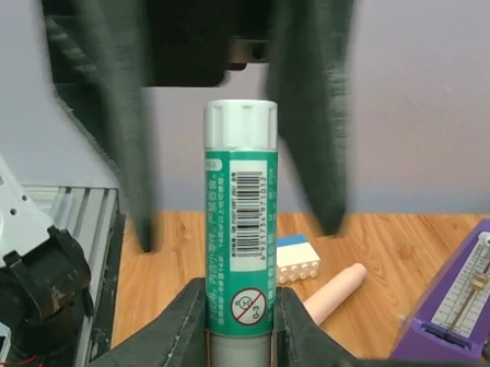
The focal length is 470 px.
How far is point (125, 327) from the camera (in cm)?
56.5
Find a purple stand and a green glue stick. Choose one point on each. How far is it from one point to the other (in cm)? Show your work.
Purple stand: pixel (426, 343), depth ≈ 52.8 cm
Green glue stick: pixel (238, 138), depth ≈ 11.3 cm
Difference in the image plane ≈ 23.9 cm
Depth difference = 52.8 - 11.3 = 41.5 cm
Total distance = √(difference in the image plane² + depth difference²) = √(23.9² + 41.5²) = 47.9 cm
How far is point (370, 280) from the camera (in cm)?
68.3
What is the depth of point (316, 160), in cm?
11.9
